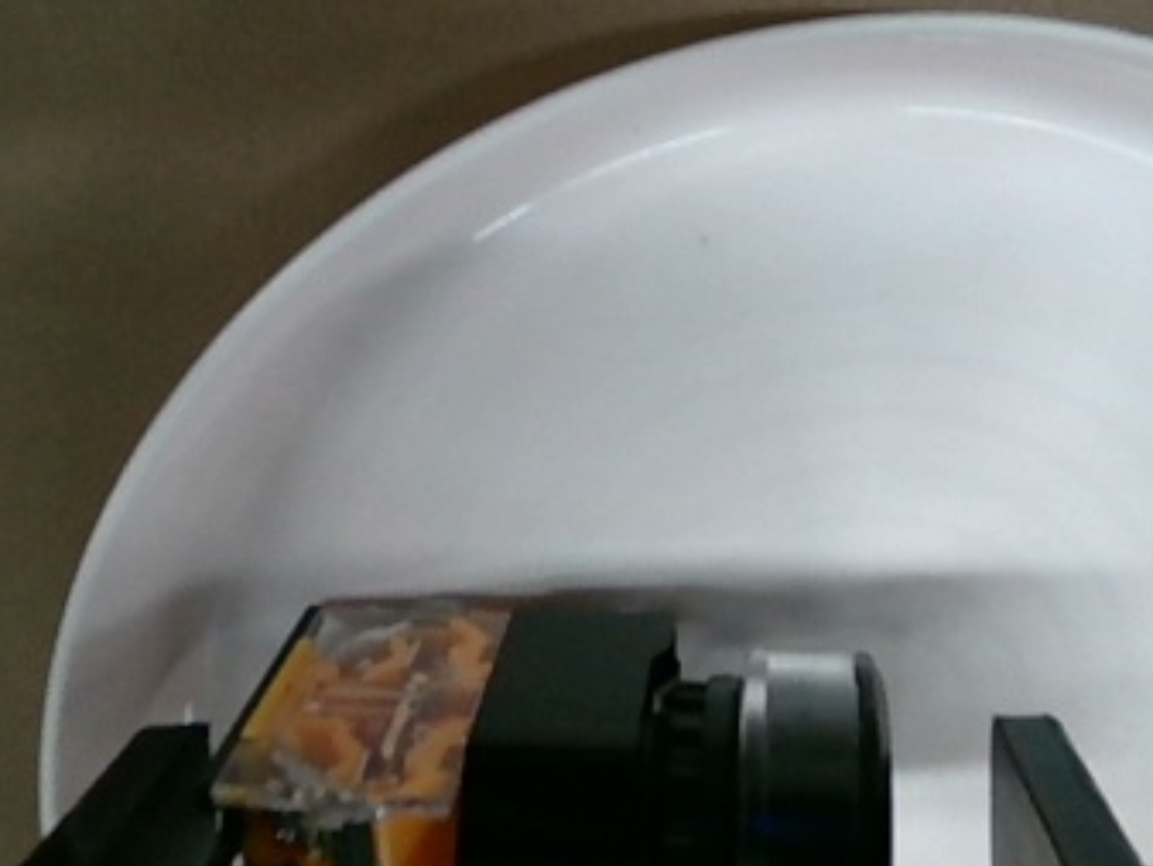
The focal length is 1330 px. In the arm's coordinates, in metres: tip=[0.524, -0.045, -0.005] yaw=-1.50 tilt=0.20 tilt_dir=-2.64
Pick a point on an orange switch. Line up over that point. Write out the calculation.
Orange switch: at (549, 802)
Spot straight below the gripper: (601, 744)
Gap right in the picture ≈ -0.006 m
Gap up in the picture ≈ 0.019 m, after correcting for the viewing angle (in raw pixels, the point is below the landing spot)
Picture right, in the arm's axes = (cos(yaw), sin(yaw)) = (cos(-1.50), sin(-1.50)) = (0.071, -0.997)
Picture up, in the arm's axes = (-sin(yaw), cos(yaw)) = (0.997, 0.071)
Move = gap right × picture right + gap up × picture up = -0.006 × (0.071, -0.997) + 0.019 × (0.997, 0.071) = (0.019, 0.007) m
New position = tip + move = (0.524, -0.045) + (0.019, 0.007) = (0.543, -0.038) m
Distance to move = √(0.019² + 0.007²) = 0.02025 m
Lined up before the move (within 0.02 m)? 0.02025 ≥ 0.02, so no
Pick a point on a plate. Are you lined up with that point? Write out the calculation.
Plate: at (1127, 364)
Spot straight below the gripper: (601, 744)
Gap right in the picture ≈ 0.062 m
Gap up in the picture ≈ 0.049 m
Picture right, in the arm's axes = (cos(yaw), sin(yaw)) = (cos(-1.50), sin(-1.50)) = (0.071, -0.997)
Picture up, in the arm's axes = (-sin(yaw), cos(yaw)) = (0.997, 0.071)
Move = gap right × picture right + gap up × picture up = 0.062 × (0.071, -0.997) + 0.049 × (0.997, 0.071) = (0.053, -0.058) m
New position = tip + move = (0.524, -0.045) + (0.053, -0.058) = (0.577, -0.103) m
Distance to move = √(0.053² + (-0.058)²) = 0.079 m
Lined up (within 0.02 m)? 0.079 ≥ 0.02, so no
